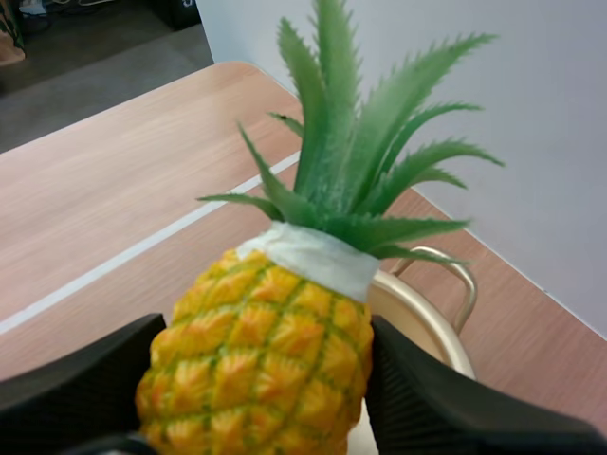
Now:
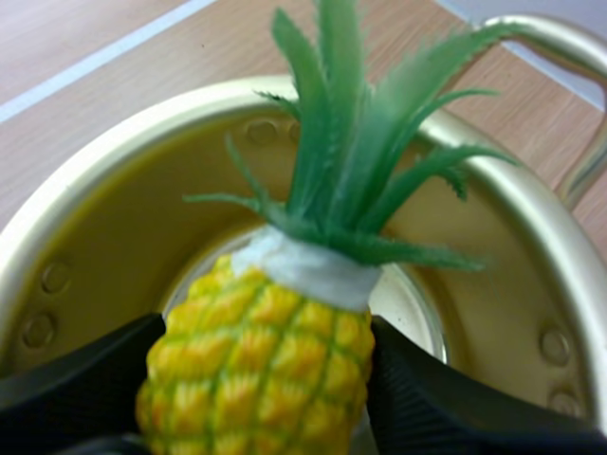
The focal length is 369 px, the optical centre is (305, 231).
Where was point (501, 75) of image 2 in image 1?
[443, 240]
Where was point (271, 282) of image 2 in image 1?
moved
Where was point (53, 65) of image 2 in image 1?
[175, 224]
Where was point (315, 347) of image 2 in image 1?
moved
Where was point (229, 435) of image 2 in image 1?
moved
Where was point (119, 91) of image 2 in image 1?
[216, 242]
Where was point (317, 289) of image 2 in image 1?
moved
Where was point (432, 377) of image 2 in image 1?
on the gripper
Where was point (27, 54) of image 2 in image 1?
[159, 216]
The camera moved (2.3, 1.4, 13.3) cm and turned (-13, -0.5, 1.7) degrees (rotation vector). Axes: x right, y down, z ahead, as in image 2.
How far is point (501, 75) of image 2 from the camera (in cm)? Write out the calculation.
In image 1: (443, 240)
Lens distortion: small
Without the rotation = (443, 240) rotated by (13, 0.5, -1.7) degrees = (449, 151)
Shift in y = 151 - 75 = 76 px
Pixels from centre = 151 - 231 = -80 px
Depth = (focal length * move down - pixels from centre * move ahead) / shift = (369 * 1.4 - (-80) * 13.3) / 76 = (516.6 - (-1064)) / 76 = 1580.6 / 76 = 20.8 cm
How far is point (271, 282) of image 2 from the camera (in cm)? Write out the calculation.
In image 1: it moved, so can't triangulate
Depth: about 8.3 cm
